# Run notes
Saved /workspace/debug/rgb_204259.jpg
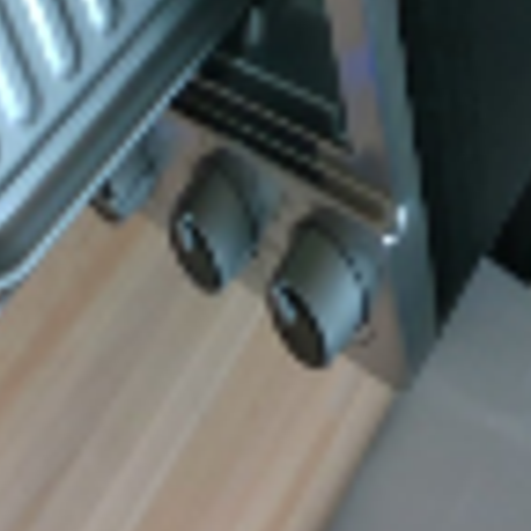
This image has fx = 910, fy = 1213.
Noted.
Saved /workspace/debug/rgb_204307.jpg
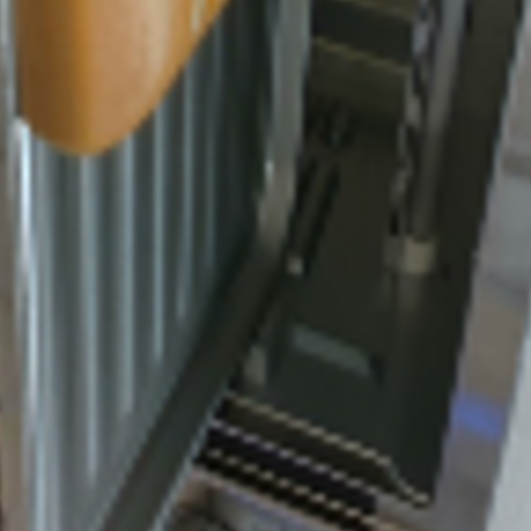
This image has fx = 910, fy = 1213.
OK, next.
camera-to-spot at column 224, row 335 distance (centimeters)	35.0
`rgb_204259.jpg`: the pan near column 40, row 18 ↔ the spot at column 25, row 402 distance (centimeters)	19.7
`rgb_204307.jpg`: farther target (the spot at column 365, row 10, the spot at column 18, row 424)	spot at column 365, row 10
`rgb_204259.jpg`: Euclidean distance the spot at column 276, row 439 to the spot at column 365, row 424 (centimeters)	11.0
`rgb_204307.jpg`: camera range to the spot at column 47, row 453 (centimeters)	24.6
